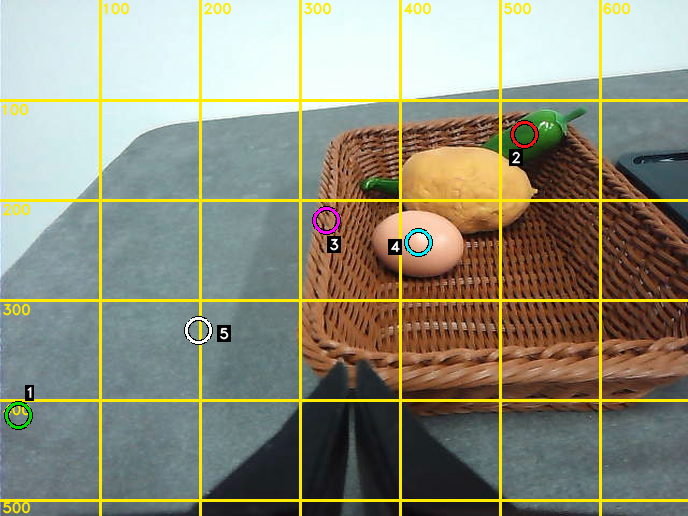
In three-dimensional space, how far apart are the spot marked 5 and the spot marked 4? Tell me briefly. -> Best guess: 15.4 cm.
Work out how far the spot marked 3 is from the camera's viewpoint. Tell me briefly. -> Depth: 30.2 cm.
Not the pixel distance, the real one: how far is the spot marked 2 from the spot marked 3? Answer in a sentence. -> That's roughly 18.0 cm.
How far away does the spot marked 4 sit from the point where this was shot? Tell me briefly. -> Roughly 30.5 cm from the viewpoint.
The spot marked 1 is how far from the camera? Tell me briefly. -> 27.4 cm.
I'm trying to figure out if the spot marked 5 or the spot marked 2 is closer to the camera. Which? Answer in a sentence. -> That would be the spot marked 5.
